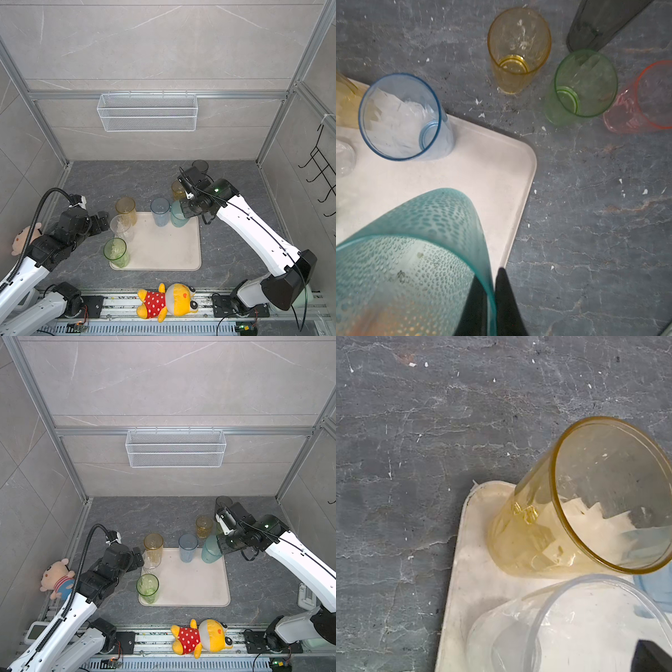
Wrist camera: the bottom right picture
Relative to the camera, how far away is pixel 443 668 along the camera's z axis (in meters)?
0.270

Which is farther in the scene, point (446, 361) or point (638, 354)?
point (638, 354)

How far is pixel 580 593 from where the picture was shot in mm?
184

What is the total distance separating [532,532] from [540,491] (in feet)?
0.102

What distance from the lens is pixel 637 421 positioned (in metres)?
0.420

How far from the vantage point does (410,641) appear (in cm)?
26.9

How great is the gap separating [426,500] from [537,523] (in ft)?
0.433

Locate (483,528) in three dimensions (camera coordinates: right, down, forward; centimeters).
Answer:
(-2.0, 1.9, 31.0)

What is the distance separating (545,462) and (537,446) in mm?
174

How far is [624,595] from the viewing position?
188mm

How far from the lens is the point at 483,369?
1.187 ft

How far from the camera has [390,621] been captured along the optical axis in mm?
267

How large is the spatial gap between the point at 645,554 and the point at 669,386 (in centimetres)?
33.2

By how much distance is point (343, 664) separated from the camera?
0.816ft

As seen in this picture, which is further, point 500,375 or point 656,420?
point 656,420

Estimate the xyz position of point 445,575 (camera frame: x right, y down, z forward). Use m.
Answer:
(-0.050, 0.054, 0.291)

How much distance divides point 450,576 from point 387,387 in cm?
17.4

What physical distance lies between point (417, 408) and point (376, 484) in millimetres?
82

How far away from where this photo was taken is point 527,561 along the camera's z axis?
0.818 feet

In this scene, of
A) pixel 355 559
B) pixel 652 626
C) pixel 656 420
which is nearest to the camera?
pixel 652 626

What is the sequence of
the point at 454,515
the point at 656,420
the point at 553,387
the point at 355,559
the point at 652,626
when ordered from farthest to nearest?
the point at 656,420
the point at 553,387
the point at 454,515
the point at 355,559
the point at 652,626

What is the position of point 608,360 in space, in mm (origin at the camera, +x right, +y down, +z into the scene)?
(126, -166, 431)

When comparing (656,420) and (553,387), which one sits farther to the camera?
(656,420)
